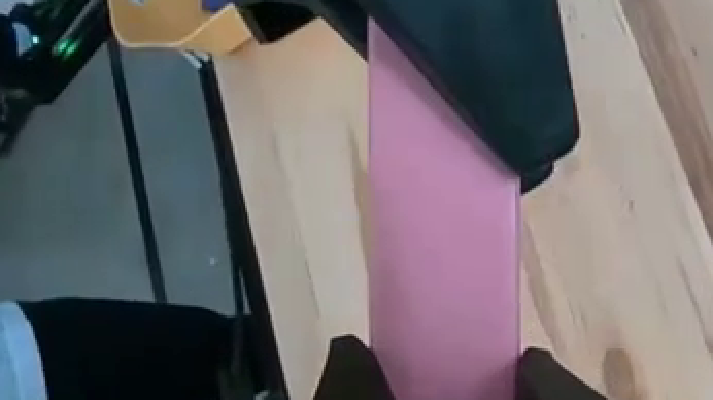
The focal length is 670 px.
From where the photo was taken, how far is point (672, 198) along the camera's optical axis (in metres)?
0.302

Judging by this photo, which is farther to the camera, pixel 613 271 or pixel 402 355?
pixel 613 271

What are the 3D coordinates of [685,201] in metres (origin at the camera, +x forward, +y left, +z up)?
(0.297, -0.154, 0.000)

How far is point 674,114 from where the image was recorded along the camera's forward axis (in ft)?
1.000

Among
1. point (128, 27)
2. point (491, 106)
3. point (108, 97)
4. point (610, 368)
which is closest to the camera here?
point (491, 106)

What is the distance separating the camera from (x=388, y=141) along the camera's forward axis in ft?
0.355

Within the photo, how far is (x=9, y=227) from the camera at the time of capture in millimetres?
3187

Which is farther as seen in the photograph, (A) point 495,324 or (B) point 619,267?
(B) point 619,267

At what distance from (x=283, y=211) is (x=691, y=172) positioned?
0.294m

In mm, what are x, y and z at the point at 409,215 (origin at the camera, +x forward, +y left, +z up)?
(106, -9, -3)

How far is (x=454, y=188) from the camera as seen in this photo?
0.104 m

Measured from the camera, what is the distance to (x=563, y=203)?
0.343 metres

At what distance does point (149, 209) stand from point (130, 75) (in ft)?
1.606

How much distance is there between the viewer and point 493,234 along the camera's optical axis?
103 millimetres

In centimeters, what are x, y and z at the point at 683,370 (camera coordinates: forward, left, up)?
(29.0, -15.3, -7.9)

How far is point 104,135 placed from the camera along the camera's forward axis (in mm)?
2612

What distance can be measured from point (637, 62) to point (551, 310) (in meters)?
0.133

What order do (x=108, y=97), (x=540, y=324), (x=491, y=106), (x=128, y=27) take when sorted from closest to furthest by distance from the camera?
1. (x=491, y=106)
2. (x=540, y=324)
3. (x=128, y=27)
4. (x=108, y=97)

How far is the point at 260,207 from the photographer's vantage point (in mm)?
524

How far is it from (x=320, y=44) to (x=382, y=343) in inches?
15.94

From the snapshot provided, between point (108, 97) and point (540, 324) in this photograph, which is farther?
point (108, 97)

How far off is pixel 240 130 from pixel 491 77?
463 millimetres

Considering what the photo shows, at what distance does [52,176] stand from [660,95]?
9.604ft
